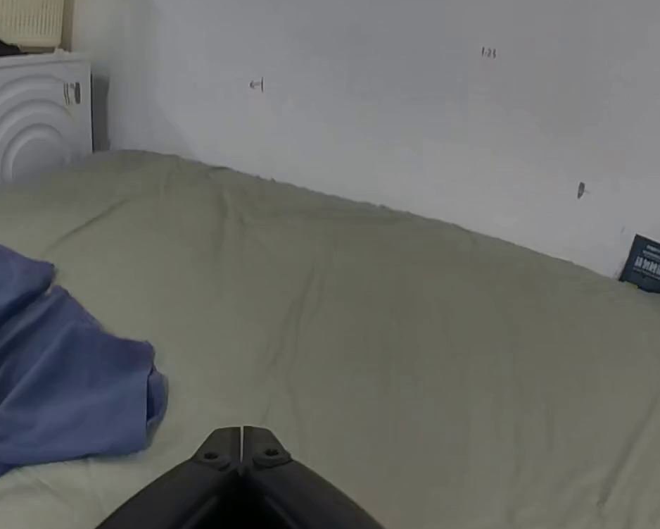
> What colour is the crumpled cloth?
Blue
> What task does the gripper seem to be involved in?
Possibly handling or folding the cloth, though it isn't holding anything yet
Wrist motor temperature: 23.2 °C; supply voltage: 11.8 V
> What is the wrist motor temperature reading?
23.2 °C
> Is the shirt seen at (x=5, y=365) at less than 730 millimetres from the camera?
Yes
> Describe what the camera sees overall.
A wide surface covered with a green-grey sheet fills most of the view, with a crumpled cloth on the left and a small dark item with printing at the right edge. Behind it is a plain pale wall with a few small marks, and part of a white object with curved ridges is visible at the upper left. The tips of a gripper show at the bottom.
